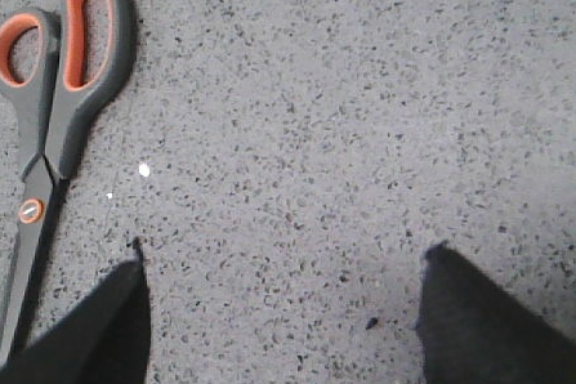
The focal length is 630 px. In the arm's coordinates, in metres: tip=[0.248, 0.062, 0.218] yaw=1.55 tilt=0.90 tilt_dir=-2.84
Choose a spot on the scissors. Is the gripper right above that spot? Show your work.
Scissors: at (56, 103)
Where the gripper would land: (412, 363)
Error right in the picture ≈ -0.142 m
Error up in the picture ≈ 0.118 m
Picture right, in the arm's axes = (cos(yaw), sin(yaw)) = (cos(1.55), sin(1.55)) = (0.021, 1.000)
Picture up, in the arm's axes = (-sin(yaw), cos(yaw)) = (-1.000, 0.021)
Move = error right * picture right + error up * picture up = -0.142 * (0.021, 1.000) + 0.118 * (-1.000, 0.021) = (-0.121, -0.140) m
New position = tip + move = (0.248, 0.062) + (-0.121, -0.140) = (0.127, -0.078) m
Distance to move = sqrt((-0.121)^2 + (-0.140)^2) = 0.185 m
Lined up (within 0.02 m)? 0.185 >= 0.02, so no
